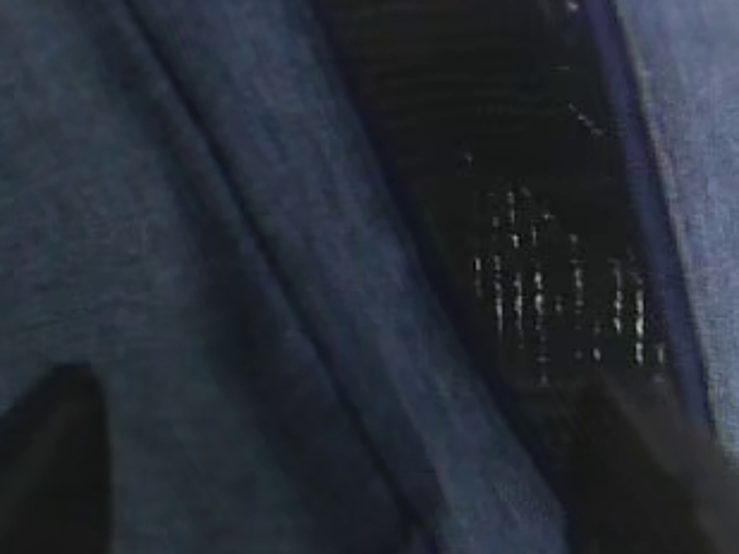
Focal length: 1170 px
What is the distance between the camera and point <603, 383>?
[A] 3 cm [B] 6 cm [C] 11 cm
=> C
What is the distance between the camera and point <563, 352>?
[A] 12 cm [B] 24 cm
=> A
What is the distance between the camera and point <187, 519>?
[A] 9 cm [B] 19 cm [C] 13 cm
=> C
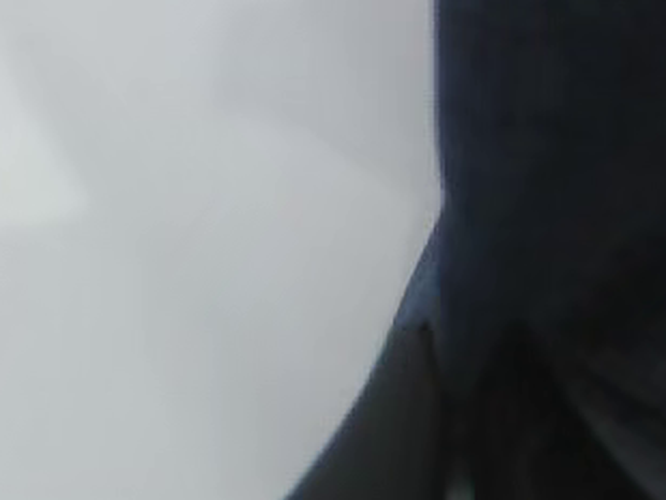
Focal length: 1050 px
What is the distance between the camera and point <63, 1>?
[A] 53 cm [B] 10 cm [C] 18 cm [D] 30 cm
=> D
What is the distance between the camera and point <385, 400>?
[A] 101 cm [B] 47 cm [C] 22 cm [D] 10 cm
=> D
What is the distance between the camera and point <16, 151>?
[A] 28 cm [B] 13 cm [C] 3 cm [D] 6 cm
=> A
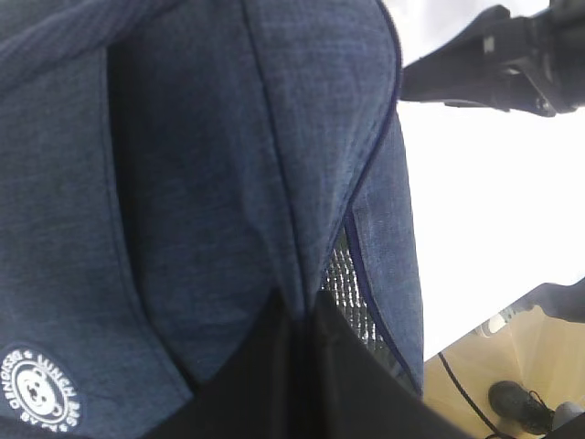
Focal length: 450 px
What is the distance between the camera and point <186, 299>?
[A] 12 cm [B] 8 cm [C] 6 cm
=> A
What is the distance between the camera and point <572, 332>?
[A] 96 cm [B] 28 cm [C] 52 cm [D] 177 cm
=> D
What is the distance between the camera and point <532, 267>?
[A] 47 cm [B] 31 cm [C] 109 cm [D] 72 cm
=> A
